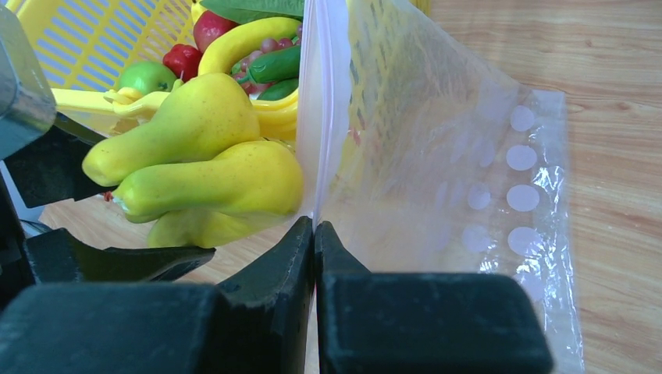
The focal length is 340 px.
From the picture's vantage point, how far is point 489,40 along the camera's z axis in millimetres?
405

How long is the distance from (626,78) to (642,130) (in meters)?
0.06

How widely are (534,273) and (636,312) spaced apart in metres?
0.07

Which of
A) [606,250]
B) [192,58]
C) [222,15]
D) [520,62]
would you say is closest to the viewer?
[606,250]

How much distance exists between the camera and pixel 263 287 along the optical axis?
0.08m

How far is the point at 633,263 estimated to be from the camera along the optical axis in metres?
0.28

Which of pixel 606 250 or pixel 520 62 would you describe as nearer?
pixel 606 250

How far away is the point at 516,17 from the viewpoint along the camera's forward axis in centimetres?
40.3

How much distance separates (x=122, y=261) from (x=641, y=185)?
0.40 metres

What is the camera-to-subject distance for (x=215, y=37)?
18.25 inches

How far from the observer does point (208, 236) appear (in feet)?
0.62

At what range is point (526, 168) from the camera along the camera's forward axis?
334 mm

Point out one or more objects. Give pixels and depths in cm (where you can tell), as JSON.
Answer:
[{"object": "clear dotted zip-top bag", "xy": [468, 172]}, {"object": "bananas", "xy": [203, 163], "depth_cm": 14.1}]

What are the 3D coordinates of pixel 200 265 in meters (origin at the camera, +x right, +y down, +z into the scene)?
(-0.077, 0.048, 0.201)

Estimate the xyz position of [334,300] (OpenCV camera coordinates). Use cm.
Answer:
(0.1, 1.2, 3.3)

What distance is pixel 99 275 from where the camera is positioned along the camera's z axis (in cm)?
11.4

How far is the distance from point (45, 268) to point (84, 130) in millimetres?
107

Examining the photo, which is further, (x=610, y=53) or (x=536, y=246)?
(x=610, y=53)
